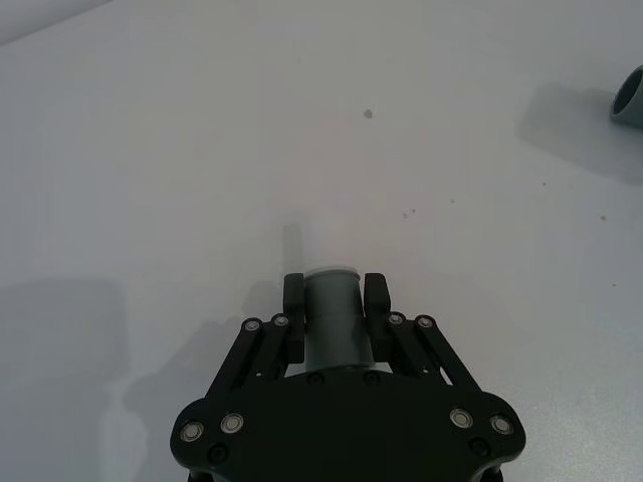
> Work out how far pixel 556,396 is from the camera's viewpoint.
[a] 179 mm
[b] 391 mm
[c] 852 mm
[a] 179 mm
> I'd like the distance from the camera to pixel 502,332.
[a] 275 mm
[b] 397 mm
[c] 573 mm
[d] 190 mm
[d] 190 mm
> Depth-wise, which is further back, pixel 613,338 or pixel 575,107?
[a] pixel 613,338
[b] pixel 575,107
[b] pixel 575,107
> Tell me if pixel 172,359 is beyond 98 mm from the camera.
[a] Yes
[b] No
[a] Yes
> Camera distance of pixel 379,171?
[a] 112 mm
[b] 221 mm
[b] 221 mm
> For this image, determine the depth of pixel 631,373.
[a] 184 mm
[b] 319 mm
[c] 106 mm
[a] 184 mm
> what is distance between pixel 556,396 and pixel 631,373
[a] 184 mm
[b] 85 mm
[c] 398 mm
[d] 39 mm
[d] 39 mm
